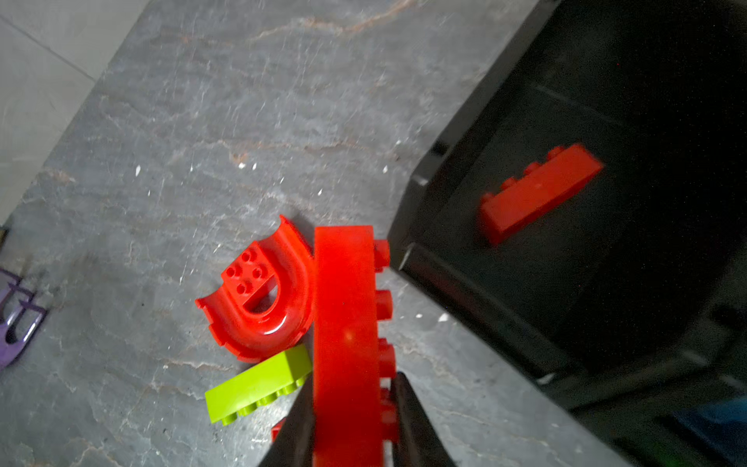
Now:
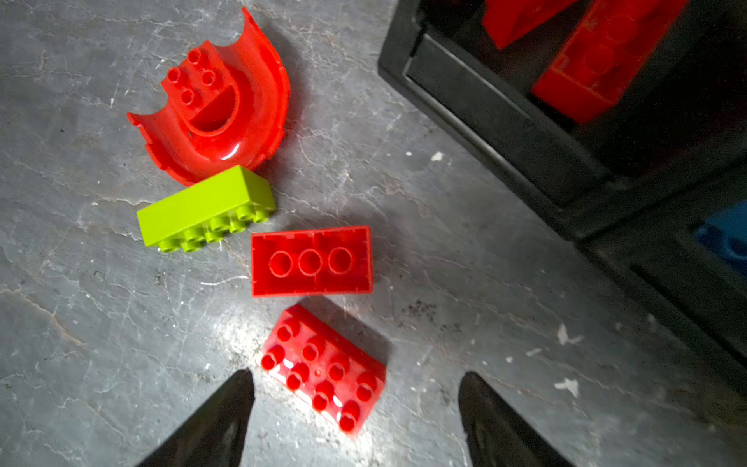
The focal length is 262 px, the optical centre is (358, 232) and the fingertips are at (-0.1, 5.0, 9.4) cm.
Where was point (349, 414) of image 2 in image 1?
out of view
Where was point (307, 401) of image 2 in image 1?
out of view
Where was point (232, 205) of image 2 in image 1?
[279, 386]
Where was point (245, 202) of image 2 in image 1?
[289, 383]
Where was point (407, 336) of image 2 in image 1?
out of view
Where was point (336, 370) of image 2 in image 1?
out of view
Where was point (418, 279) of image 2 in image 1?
[441, 435]
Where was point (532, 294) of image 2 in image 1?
[549, 449]
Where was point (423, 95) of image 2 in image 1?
[417, 283]
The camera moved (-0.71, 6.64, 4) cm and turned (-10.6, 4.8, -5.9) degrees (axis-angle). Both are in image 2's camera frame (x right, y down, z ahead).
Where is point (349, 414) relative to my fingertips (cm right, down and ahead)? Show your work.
In image 1: out of view, so can't triangulate
Estimated depth ~ 12.7 cm
Right of the camera ~ -0.4 cm
Down from the camera ~ 8.2 cm
From the fingertips = (right, down, depth) - fingertips = (-0.4, 8.2, 12.7) - (-0.1, 5.0, 9.4) = (-0.3, 3.2, 3.3) cm
Between the fingers? no
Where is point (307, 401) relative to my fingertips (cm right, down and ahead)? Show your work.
In image 1: out of view, so can't triangulate
Estimated depth ~ 13.5 cm
Right of the camera ~ -2.6 cm
Down from the camera ~ 8.1 cm
From the fingertips = (right, down, depth) - fingertips = (-2.6, 8.1, 13.5) - (-0.1, 5.0, 9.4) = (-2.5, 3.1, 4.1) cm
Between the fingers? no
